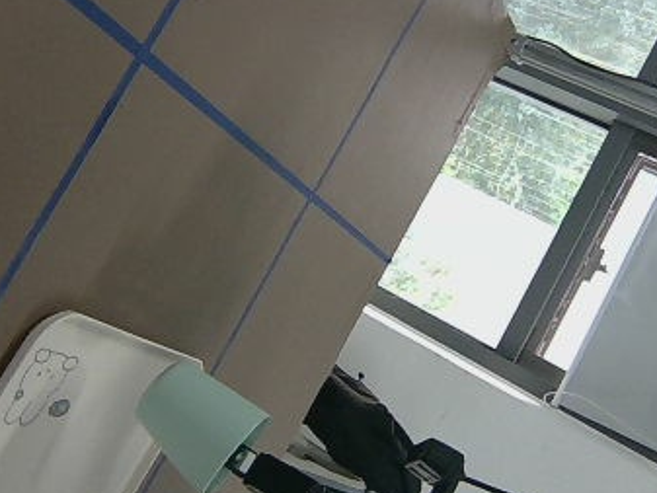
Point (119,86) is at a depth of 0.624m.
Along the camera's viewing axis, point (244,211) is 0.880m out.
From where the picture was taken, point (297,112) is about 0.869m away.
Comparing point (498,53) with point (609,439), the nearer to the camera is point (498,53).
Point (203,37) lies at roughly 0.680m from the camera.
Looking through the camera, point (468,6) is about 1.138m away.
